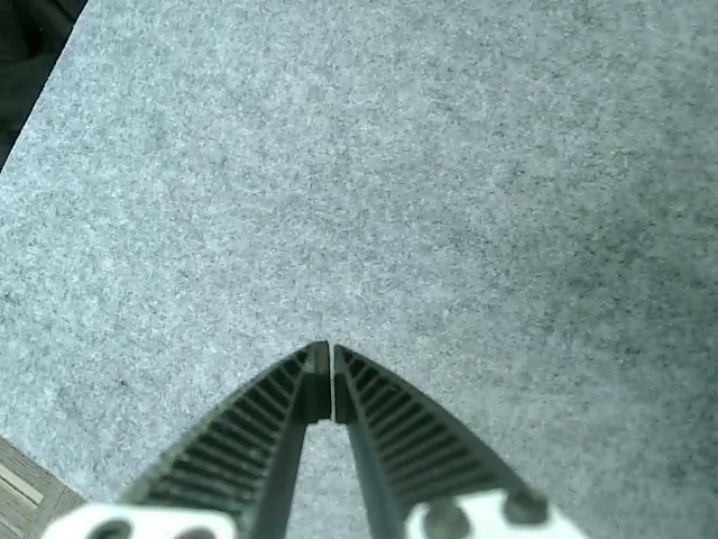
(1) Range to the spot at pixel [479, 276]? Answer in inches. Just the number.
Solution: 11.5
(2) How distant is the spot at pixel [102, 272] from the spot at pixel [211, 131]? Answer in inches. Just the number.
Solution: 4.7
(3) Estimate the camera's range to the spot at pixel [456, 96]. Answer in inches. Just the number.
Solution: 12.0
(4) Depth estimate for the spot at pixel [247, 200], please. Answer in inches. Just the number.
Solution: 12.8
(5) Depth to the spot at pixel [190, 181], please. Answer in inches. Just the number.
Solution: 13.2
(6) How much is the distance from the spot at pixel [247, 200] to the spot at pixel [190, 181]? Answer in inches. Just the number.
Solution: 1.7
